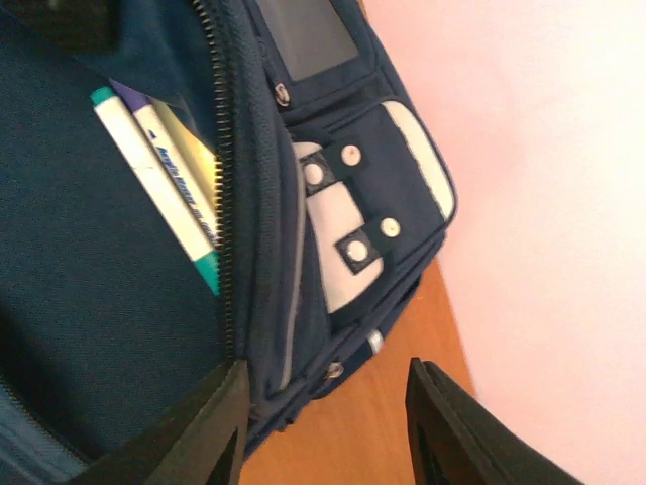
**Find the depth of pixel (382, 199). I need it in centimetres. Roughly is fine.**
30 centimetres

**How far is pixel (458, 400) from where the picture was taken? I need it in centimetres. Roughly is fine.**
7 centimetres

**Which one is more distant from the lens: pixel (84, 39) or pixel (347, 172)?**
pixel (347, 172)

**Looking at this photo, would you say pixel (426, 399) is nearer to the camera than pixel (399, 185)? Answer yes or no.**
yes

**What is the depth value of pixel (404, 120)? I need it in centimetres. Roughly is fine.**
32 centimetres

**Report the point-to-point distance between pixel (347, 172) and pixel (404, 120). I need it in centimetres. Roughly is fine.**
9 centimetres

